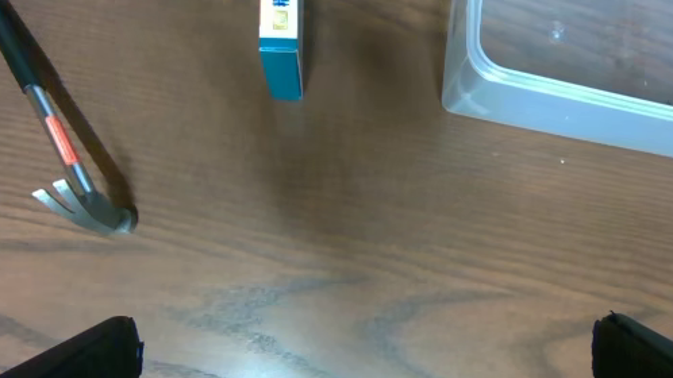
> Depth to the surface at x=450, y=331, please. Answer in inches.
11.6
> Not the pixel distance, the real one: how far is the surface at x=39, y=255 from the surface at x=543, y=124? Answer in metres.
0.336
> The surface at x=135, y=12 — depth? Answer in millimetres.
316
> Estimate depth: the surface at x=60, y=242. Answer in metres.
0.292
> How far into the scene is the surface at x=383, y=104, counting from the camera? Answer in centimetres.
31.5
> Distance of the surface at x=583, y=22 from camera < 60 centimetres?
yes
